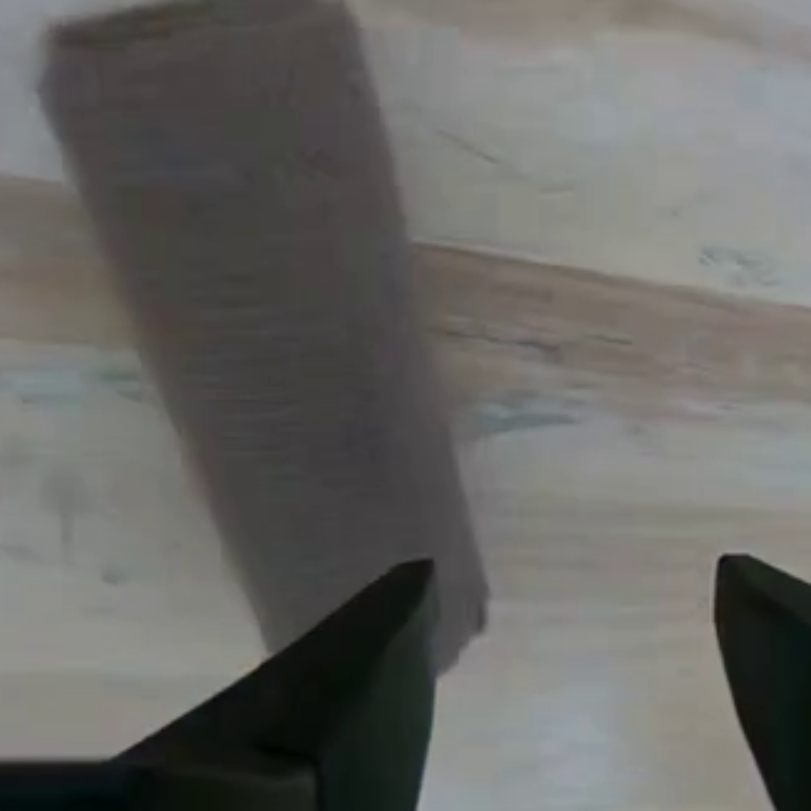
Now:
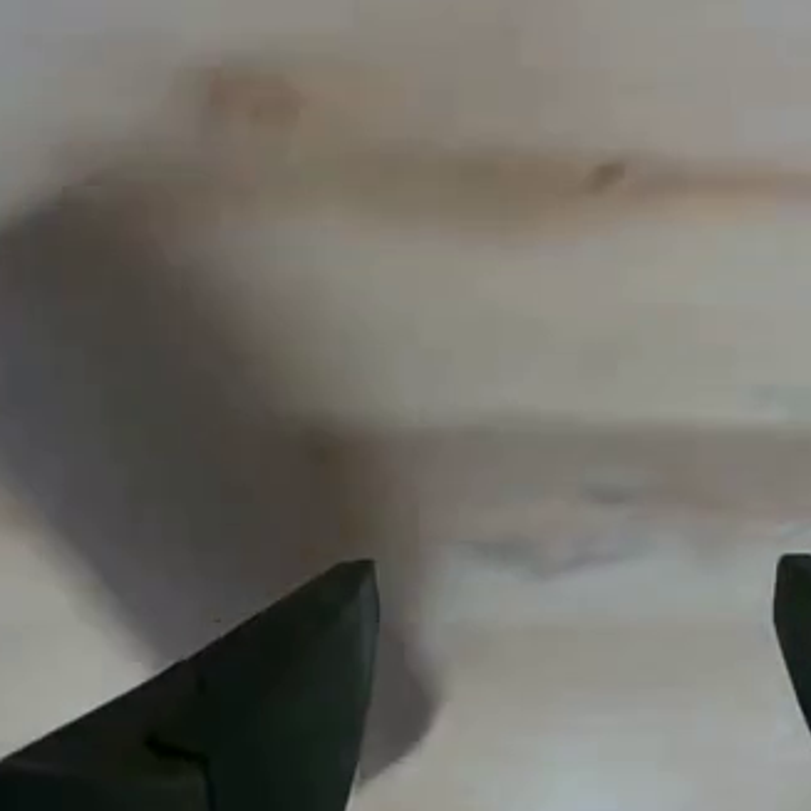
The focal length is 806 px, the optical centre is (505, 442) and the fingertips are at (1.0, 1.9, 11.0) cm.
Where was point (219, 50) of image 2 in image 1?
out of view
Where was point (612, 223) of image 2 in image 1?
[597, 36]
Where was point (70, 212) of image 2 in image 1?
out of view
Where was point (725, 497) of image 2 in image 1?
[668, 363]
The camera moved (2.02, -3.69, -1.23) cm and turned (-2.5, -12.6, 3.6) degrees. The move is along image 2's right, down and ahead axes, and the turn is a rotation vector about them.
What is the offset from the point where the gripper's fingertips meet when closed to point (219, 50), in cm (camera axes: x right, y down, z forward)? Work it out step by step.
Match in image 1: out of view, so can't triangulate
Estimated depth ≈ 11.9 cm
Right of the camera = (x − centre x) × depth ÷ focal length = (219 − 505) × 11.9 ÷ 806 = -4.2 cm
Down from the camera = (y − centre y) × depth ÷ focal length = (50 − 442) × 11.9 ÷ 806 = -5.8 cm
Offset = (right, down, depth) − fingertips = (-4.2, -5.8, 11.9) − (1.0, 1.9, 11.0) = (-5.2, -7.7, 0.9) cm
Between the fingers? no
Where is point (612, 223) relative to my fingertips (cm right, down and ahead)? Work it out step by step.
Match in image 1: (597, 36)
Lens distortion: small
Without the rotation = (597, 36) rotated by (2.5, 12.6, -3.6) degrees = (759, -42)
Shift in y = -42 − 223 = -265 px
Pixels from centre = -42 − 442 = -484 px
Depth = (focal length × move down − pixels from centre × move ahead) ÷ shift = (806 × (-3.69) − (-484) × (-1.23)) ÷ (-265) = (-2974.14 − 595.32) ÷ (-265) = -3569.46 ÷ (-265) = 13.5 cm
Right of the camera = (x − centre x) × depth ÷ focal length = (612 − 505) × 13.5 ÷ 806 = 1.8 cm
Down from the camera = (y − centre y) × depth ÷ focal length = (223 − 442) × 13.5 ÷ 806 = -3.7 cm
Offset = (right, down, depth) − fingertips = (1.8, -3.7, 13.5) − (1.0, 1.9, 11.0) = (0.8, -5.6, 2.5) cm
Between the fingers? no
